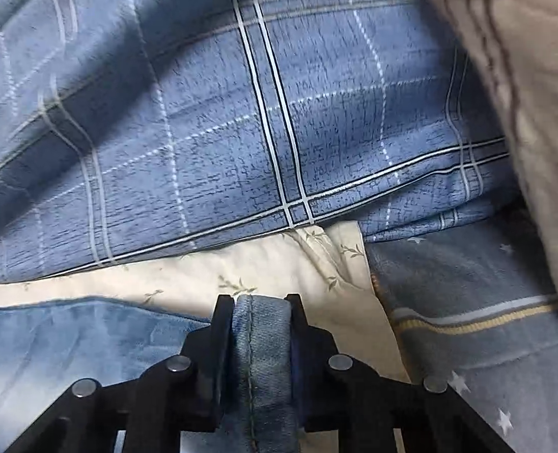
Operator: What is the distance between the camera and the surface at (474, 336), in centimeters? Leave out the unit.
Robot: 18.2
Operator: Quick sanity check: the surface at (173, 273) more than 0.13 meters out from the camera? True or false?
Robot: true
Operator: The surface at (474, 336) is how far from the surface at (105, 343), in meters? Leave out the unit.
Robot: 0.257
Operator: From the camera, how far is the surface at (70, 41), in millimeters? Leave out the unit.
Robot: 171
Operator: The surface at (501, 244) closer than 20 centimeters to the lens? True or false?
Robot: false
